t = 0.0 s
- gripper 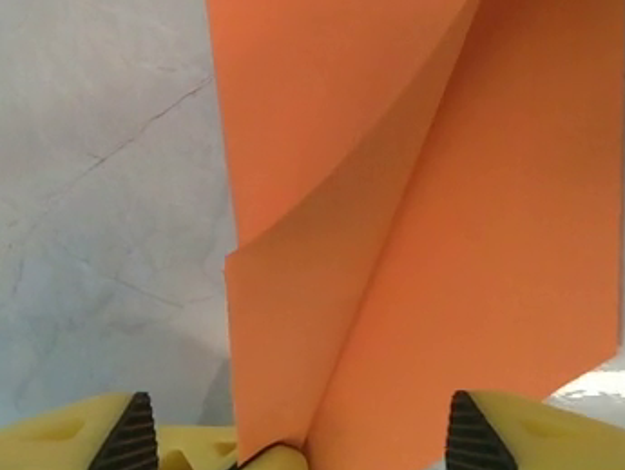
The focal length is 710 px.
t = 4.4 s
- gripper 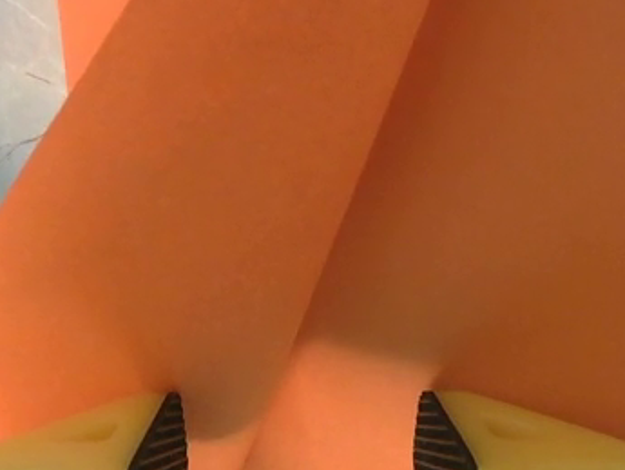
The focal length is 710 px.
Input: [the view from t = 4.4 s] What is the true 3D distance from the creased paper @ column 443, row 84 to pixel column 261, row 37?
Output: Around 2.0cm.
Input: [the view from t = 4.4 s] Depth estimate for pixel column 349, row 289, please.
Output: 8.9cm.
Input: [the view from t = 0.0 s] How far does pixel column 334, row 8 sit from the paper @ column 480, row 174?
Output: approx 4.6cm
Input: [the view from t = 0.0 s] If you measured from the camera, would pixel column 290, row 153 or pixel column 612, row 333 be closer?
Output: Pixel column 612, row 333 is closest.
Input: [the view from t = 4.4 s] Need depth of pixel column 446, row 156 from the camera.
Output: 7.6cm.
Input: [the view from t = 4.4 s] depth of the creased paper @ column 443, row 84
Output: 7.2cm, roughly.
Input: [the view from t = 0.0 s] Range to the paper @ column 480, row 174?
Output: Approximately 13.9cm.
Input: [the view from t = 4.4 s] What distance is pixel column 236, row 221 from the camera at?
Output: About 8.3cm from the camera.
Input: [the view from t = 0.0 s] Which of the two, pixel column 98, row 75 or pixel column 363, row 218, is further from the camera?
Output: Pixel column 98, row 75 sits farther back.
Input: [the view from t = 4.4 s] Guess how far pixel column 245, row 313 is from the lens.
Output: Roughly 8.8cm.
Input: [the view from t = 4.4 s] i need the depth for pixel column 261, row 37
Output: Roughly 7.5cm from the viewpoint.
